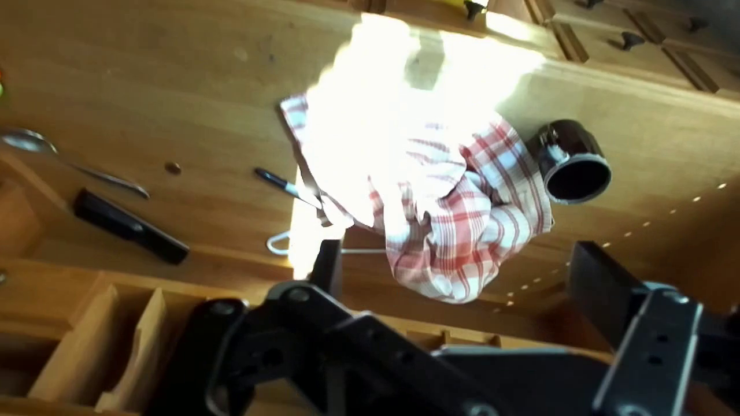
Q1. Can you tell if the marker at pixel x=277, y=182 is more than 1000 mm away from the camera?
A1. No.

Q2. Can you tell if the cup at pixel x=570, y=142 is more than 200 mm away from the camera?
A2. Yes.

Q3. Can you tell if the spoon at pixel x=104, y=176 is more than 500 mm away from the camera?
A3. Yes.

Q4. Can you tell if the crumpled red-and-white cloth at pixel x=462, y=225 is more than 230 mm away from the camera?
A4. Yes.

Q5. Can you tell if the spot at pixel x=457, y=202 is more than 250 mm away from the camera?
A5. Yes.

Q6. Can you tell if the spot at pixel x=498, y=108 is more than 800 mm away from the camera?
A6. No.

